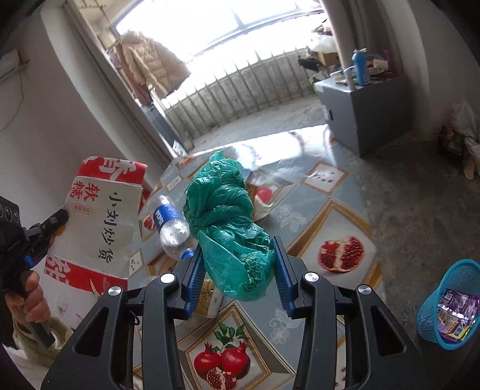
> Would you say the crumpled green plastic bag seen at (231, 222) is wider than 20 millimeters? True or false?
true
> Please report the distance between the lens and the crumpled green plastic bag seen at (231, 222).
105 millimeters
